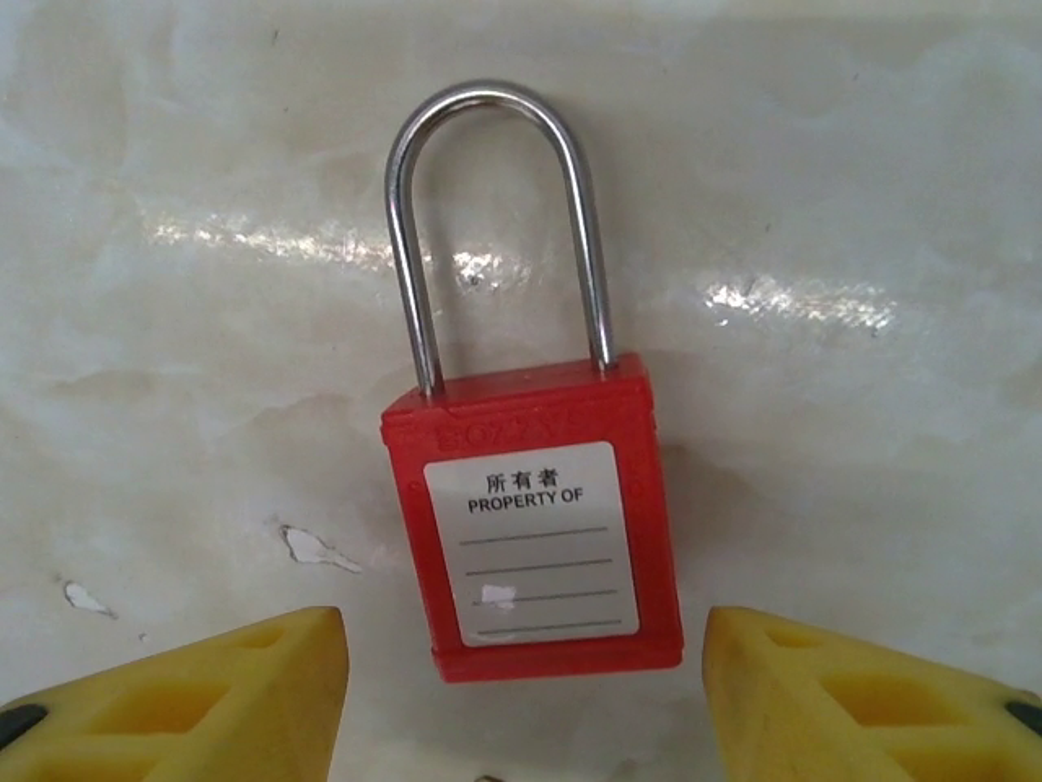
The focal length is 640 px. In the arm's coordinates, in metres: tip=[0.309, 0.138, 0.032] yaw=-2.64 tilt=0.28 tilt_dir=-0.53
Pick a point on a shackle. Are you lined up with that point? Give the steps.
Shackle: pixel (464, 96)
Where the gripper would land: (528, 629)
Gap right in the image ~ -0.010 m
Gap up in the image ~ 0.076 m
Image right, in the arm's axes = (cos(yaw), sin(yaw)) = (cos(-2.64), sin(-2.64)) = (-0.877, -0.481)
Image up, in the arm's axes = (-sin(yaw), cos(yaw)) = (0.481, -0.877)
Move = gap right * image right + gap up * image up = -0.010 * (-0.877, -0.481) + 0.076 * (0.481, -0.877) = (0.045, -0.062) m
Goal = tip + move = (0.309, 0.138) + (0.045, -0.062) = (0.354, 0.076) m
Distance to move = sqrt(0.045**2 + (-0.062)**2) = 0.077 m
Lined up (within 0.02 m)? 0.077 >= 0.02, so no
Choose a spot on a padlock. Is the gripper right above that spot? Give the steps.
Padlock: pixel (526, 468)
Where the gripper would land: (528, 629)
Gap right in the image ~ 0.000 m
Gap up in the image ~ 0.025 m
Image right, in the arm's axes = (cos(yaw), sin(yaw)) = (cos(-2.64), sin(-2.64)) = (-0.877, -0.481)
Image up, in the arm's axes = (-sin(yaw), cos(yaw)) = (0.481, -0.877)
Move = gap right * image right + gap up * image up = 0.000 * (-0.877, -0.481) + 0.025 * (0.481, -0.877) = (0.012, -0.022) m
Goal = tip + move = (0.309, 0.138) + (0.012, -0.022) = (0.321, 0.116) m
Distance to move = sqrt(0.012**2 + (-0.022)**2) = 0.025 m
Lined up (within 0.02 m)? 0.025 >= 0.02, so no
